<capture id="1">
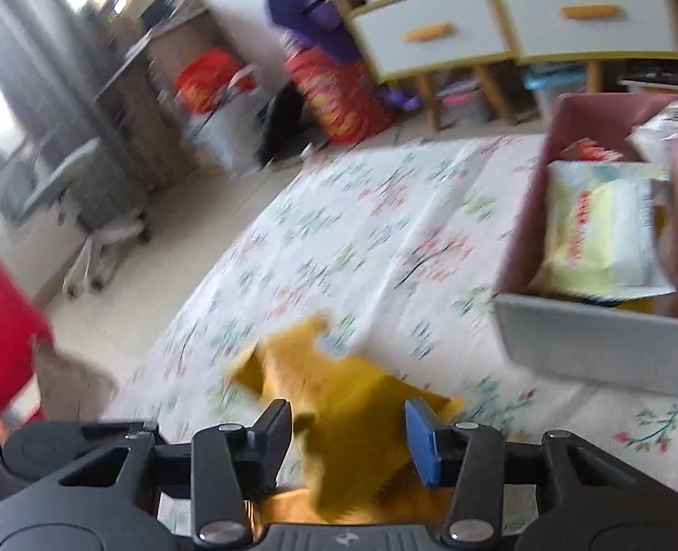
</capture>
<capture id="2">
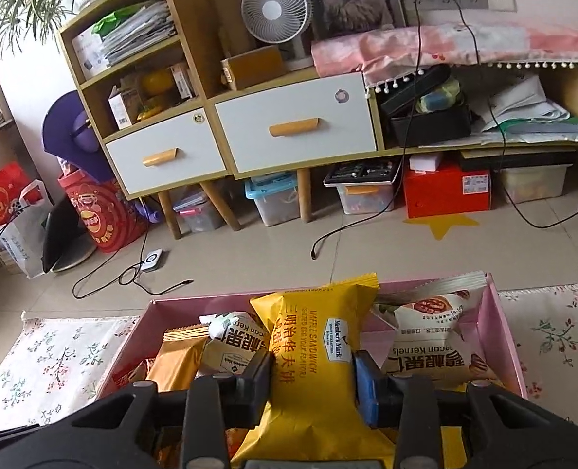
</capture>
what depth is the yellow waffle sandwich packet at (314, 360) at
12.8 cm
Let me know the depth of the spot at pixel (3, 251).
142.4 cm
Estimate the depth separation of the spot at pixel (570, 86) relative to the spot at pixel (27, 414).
37.9 cm
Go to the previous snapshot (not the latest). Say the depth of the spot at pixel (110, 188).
201.0 cm
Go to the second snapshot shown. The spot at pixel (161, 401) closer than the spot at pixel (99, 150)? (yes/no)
yes
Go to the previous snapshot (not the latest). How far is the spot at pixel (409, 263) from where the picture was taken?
28.6 cm
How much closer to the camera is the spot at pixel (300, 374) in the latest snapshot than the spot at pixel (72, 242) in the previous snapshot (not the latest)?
198.5 cm
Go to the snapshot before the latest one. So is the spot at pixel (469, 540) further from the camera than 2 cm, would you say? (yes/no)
yes
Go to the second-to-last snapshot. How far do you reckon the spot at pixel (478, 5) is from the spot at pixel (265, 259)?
80.4 cm
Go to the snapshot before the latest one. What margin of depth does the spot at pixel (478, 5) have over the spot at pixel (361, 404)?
64.6 cm
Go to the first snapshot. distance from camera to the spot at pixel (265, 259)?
38.2 cm
